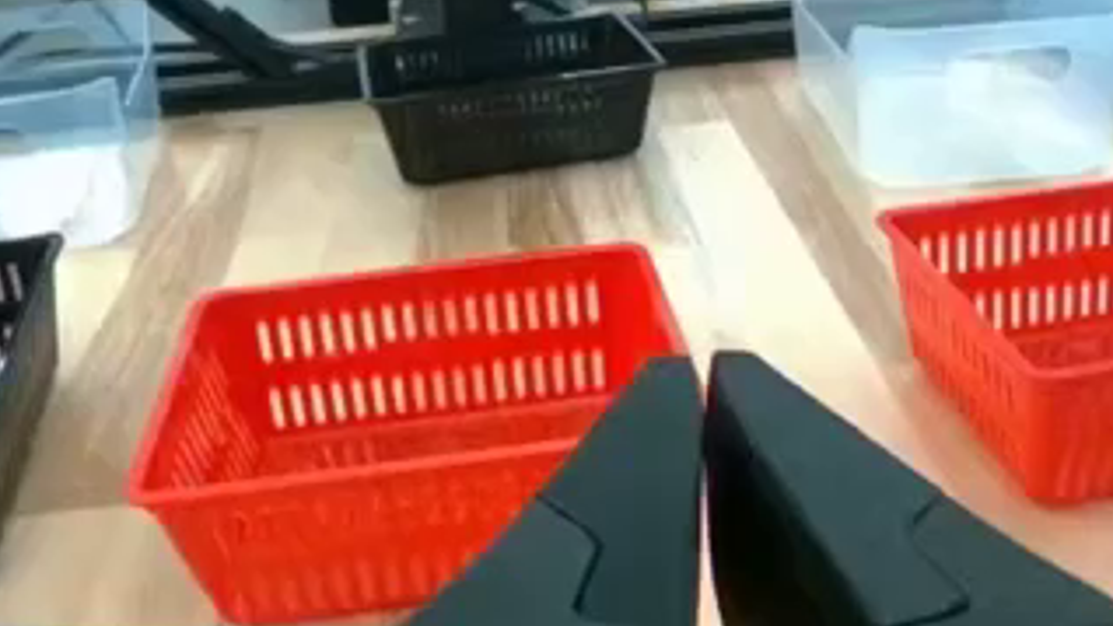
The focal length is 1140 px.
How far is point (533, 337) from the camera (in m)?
0.393
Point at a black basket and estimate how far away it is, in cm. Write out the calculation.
Location: (519, 99)
Opposite edges: (384, 116), (651, 78)
Size in pixels = sqrt((651 - 384)^2 + (116 - 78)^2) = 270 px
True size ≈ 14.0 cm
Distance = focal length * true size / size in pixels = 1140 * 14.0 / 270 = 59.1 cm
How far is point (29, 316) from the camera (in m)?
0.398
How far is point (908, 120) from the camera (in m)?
0.550
